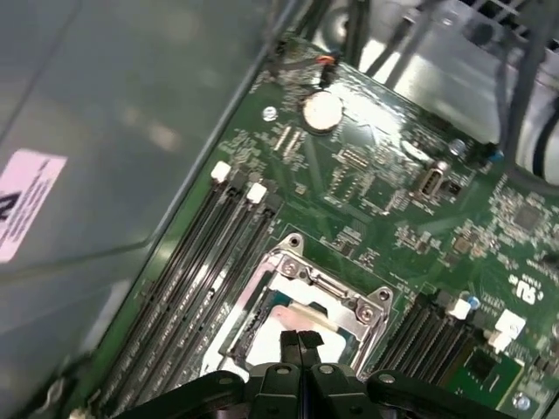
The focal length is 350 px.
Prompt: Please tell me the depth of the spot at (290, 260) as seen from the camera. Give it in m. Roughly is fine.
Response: 0.18 meters

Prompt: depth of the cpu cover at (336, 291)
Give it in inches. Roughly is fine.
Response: 7 inches

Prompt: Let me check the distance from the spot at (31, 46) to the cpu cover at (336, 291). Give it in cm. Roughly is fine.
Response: 16 centimeters

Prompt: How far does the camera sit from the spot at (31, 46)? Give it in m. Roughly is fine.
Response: 0.06 meters

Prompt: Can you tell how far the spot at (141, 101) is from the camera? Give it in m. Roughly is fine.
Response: 0.10 meters

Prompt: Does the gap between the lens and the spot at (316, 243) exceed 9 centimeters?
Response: yes

